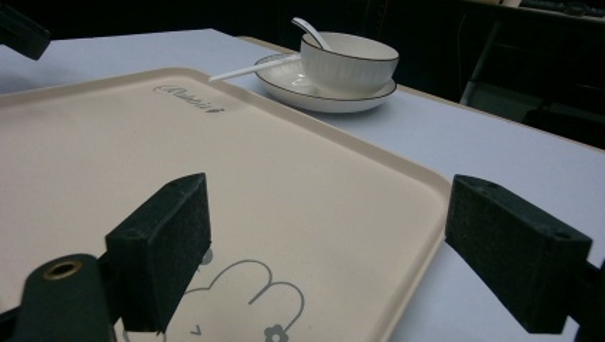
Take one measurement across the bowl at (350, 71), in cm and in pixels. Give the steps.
Physical size: about 10.3 cm
Opposite edges: (302, 61), (394, 68)
Size in pixels = sqrt((394 - 302)^2 + (68 - 61)^2) = 92 px
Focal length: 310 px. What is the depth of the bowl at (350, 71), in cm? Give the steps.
Distance from the camera = focal length * physical size / size in pixels = 310 * 10.3 / 92 = 34.7 cm
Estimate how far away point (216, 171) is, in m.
0.248
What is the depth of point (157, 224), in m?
0.066
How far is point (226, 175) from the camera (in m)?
0.245
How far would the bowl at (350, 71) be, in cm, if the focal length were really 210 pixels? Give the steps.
Distance from the camera = focal length * physical size / size in pixels = 210 * 10.3 / 92 = 23.5 cm
